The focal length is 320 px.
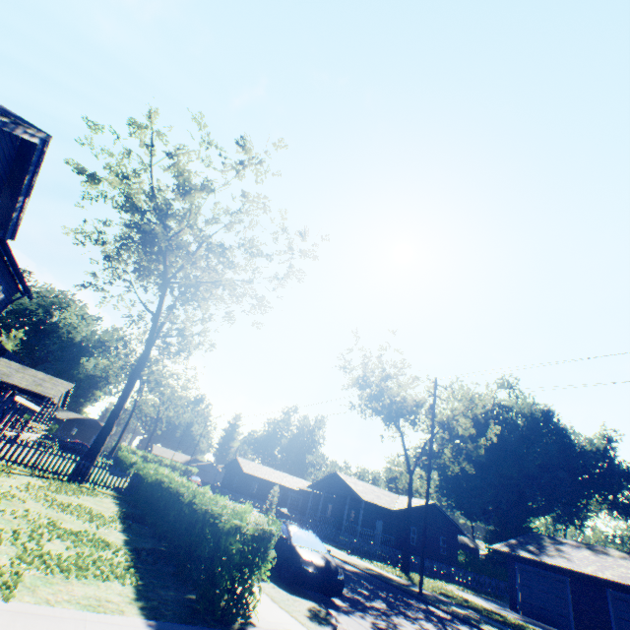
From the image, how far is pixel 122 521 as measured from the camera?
11.8m

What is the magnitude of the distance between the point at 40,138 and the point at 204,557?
11882 mm

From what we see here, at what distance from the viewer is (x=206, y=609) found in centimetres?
604

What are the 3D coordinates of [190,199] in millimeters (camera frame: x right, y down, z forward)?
(-8011, -7441, 20266)

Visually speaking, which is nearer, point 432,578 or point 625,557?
point 625,557

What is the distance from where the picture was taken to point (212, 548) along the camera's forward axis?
6.91 metres

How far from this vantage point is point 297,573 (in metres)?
9.80

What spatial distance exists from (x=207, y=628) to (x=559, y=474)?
6500cm

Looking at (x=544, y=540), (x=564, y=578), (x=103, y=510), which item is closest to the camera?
(x=103, y=510)

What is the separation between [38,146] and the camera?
9117mm

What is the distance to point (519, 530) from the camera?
44.5 metres

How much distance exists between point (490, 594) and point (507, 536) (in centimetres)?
1919

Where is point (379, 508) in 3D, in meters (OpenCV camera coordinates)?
(7.52, 22.57, 36.75)

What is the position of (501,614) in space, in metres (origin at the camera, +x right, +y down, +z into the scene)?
(11.03, 17.72, 18.62)

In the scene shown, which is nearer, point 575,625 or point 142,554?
point 142,554

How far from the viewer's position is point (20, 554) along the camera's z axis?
244 inches

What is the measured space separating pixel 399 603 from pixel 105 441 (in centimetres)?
1779

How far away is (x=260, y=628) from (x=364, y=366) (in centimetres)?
2757

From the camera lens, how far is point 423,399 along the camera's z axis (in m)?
28.8

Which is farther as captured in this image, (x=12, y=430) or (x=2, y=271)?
(x=12, y=430)

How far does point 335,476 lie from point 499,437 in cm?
2845

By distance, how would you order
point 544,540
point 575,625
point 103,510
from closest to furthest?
1. point 103,510
2. point 575,625
3. point 544,540

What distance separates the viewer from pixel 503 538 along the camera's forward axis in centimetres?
4659
